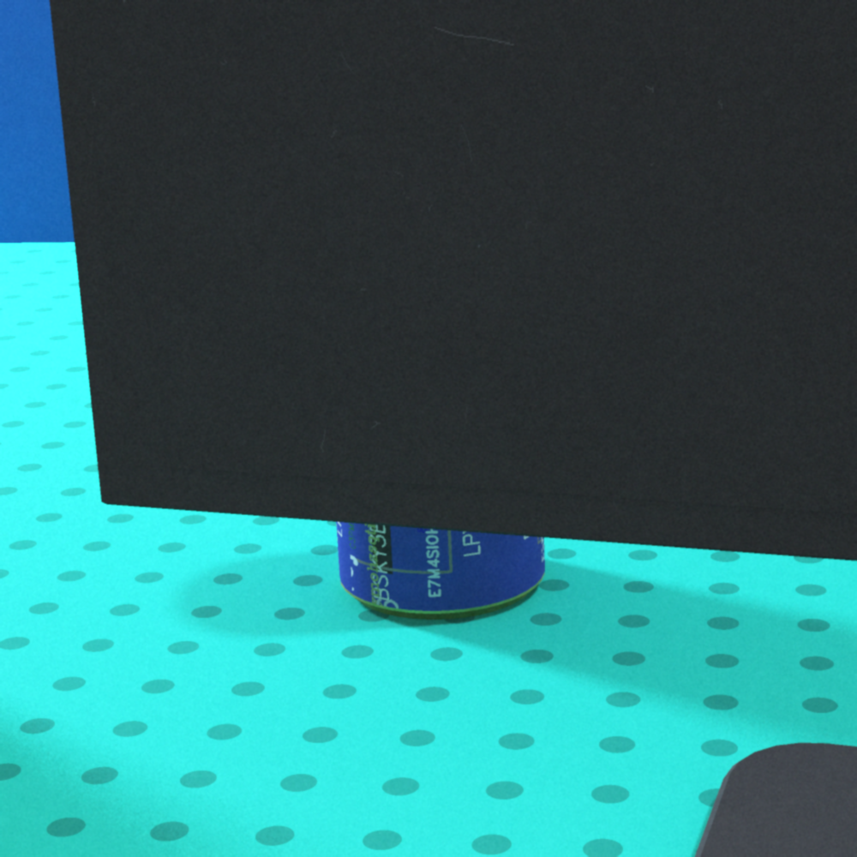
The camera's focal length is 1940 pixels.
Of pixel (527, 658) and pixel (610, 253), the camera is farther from pixel (527, 658).
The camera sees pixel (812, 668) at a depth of 619 mm.
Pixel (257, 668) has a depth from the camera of 638 mm.
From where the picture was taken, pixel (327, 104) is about 443 mm away.
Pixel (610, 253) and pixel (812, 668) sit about 234 mm from each other.
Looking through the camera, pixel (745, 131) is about 415 mm away.
